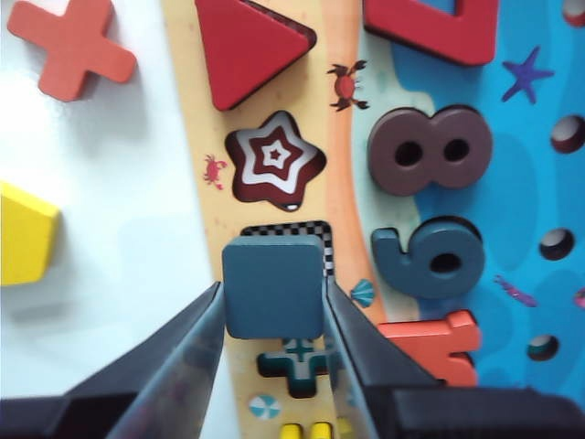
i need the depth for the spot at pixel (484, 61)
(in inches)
5.1 inches
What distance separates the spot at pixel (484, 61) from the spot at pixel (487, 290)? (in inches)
3.3 inches
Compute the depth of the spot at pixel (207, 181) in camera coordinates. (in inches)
6.0 inches
